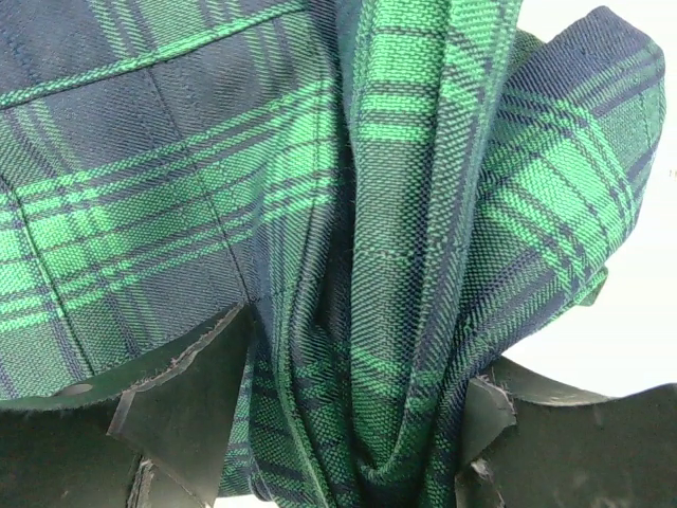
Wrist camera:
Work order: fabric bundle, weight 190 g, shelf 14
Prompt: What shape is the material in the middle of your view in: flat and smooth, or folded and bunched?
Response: Folded and bunched

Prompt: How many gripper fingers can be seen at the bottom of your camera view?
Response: Two fingers

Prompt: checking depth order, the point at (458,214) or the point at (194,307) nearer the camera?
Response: The point at (458,214)

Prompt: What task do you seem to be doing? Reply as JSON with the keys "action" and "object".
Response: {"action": "gripping and handling", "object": "green and navy plaid fabric"}

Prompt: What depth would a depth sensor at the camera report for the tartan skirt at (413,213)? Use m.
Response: ~0.088m

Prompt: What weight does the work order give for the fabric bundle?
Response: The work order gives a weight of 190 g.

